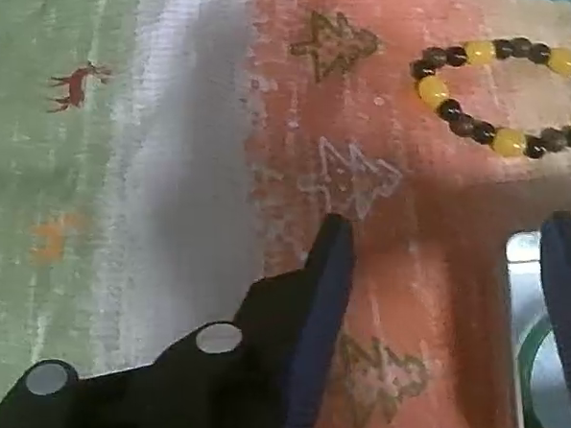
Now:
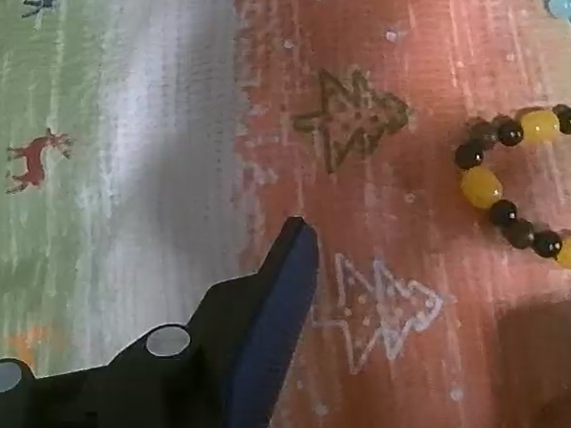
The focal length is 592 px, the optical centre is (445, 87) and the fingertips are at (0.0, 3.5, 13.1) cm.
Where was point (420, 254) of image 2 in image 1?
[385, 141]
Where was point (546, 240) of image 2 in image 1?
[483, 129]
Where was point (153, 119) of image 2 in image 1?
[178, 50]
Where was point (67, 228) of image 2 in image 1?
[100, 137]
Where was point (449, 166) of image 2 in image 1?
[409, 79]
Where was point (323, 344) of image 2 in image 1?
[309, 205]
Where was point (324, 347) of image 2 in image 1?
[309, 208]
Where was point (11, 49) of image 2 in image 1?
[57, 5]
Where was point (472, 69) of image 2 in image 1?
[428, 14]
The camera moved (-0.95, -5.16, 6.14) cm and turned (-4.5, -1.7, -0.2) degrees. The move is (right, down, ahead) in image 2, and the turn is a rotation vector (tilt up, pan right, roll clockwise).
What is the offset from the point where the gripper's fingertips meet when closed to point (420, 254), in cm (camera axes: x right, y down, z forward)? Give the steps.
Match in image 1: (385, 141)
Lens distortion: small
With the camera's turn undone = (385, 141) rotated by (4.5, 1.7, 0.2) degrees = (403, 94)
Parallax in y = 94 - 254 = -160 px
Pixels from centre = 94 - 87 = 7 px
Depth = (focal length * move down - pixels from centre * move ahead) / parallax = (592 * (-5.16) - 7 * 6.14) / (-160) = (-3054.72 - 42.98) / (-160) = -3097.7 / (-160) = 19.4 cm
Right of the camera ~ -0.8 cm
Down from the camera ~ 5.6 cm
From the fingertips = (right, down, depth) - fingertips = (-0.8, 5.6, 19.4) - (0.0, 3.5, 13.1) = (-0.8, 2.1, 6.3) cm
Would the fingertips close on that exact spot? no
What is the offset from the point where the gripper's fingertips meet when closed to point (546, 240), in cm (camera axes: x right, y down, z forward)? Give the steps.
Match in image 1: (483, 129)
Lens distortion: small
With the camera's turn undone = (483, 129) rotated by (4.5, 1.7, 0.2) degrees = (501, 83)
Parallax in y = 83 - 240 = -157 px
Pixels from centre = 83 - 87 = -4 px
Depth = (focal length * move down - pixels from centre * move ahead) / parallax = (592 * (-5.16) - (-4) * 6.14) / (-157) = (-3054.72 - (-24.56)) / (-157) = -3030.16 / (-157) = 19.3 cm
Right of the camera ~ 3.4 cm
Down from the camera ~ 5.2 cm
From the fingertips = (right, down, depth) - fingertips = (3.4, 5.2, 19.3) - (0.0, 3.5, 13.1) = (3.4, 1.7, 6.2) cm
Would the fingertips close on that exact spot? no
